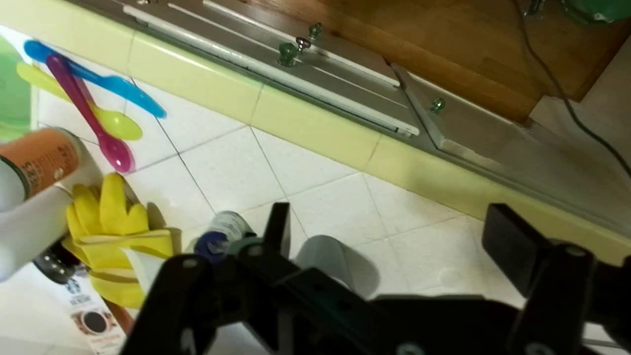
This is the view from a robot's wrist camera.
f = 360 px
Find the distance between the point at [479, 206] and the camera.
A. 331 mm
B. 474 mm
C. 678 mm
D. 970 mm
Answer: B
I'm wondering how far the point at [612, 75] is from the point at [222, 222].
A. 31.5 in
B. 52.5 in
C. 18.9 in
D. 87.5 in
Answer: B
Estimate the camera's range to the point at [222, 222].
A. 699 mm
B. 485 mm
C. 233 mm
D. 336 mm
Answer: B
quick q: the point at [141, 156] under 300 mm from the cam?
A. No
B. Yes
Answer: A
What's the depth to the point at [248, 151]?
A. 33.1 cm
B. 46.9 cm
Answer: B
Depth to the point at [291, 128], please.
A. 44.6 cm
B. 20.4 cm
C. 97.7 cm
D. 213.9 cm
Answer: A
